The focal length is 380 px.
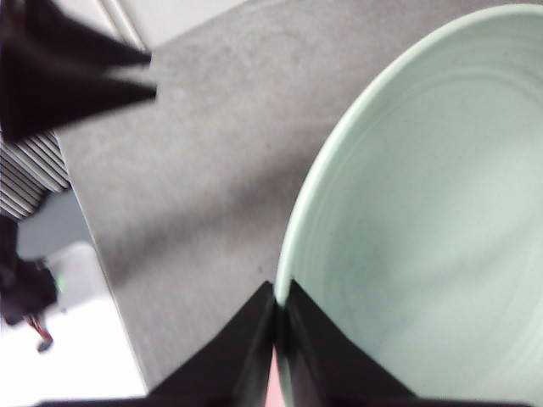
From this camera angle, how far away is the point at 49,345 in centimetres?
42.0

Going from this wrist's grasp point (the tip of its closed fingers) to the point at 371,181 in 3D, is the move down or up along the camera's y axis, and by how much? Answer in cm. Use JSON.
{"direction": "up", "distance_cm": 3.7}

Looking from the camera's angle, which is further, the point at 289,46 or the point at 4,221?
the point at 289,46

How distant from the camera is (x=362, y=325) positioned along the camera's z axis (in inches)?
6.12

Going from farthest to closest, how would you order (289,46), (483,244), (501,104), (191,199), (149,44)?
(149,44) → (289,46) → (191,199) → (483,244) → (501,104)

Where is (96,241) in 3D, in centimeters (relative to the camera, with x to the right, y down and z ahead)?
(-23.0, 4.9, 48.5)

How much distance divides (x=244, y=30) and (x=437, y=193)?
23.93 inches

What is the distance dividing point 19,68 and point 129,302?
11.91 inches

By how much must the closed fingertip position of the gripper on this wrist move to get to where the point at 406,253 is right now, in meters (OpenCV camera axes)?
(0.052, -0.008, 0.036)

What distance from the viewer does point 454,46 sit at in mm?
119

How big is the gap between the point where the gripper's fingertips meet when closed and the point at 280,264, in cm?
1.2

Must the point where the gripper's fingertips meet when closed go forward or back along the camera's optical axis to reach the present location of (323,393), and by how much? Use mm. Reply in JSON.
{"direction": "back", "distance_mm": 56}

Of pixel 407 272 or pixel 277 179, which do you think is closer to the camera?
pixel 407 272

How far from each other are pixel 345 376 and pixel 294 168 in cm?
42.5

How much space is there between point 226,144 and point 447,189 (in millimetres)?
409

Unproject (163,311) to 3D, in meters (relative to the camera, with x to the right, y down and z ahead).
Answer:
(-0.125, 0.119, 0.417)

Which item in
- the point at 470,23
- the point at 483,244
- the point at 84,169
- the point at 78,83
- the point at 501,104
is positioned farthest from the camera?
the point at 84,169

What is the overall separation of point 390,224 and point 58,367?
16.10 inches

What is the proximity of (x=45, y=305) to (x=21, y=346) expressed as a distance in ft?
0.16

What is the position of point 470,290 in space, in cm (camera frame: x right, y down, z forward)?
(8.9, 4.1, 17.7)

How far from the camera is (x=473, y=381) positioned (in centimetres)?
17.9

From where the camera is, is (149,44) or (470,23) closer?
(470,23)

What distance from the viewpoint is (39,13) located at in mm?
225

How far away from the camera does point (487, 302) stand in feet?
0.60

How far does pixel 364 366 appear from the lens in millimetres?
74

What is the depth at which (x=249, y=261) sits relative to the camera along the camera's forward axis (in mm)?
431

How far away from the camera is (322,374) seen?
72 millimetres
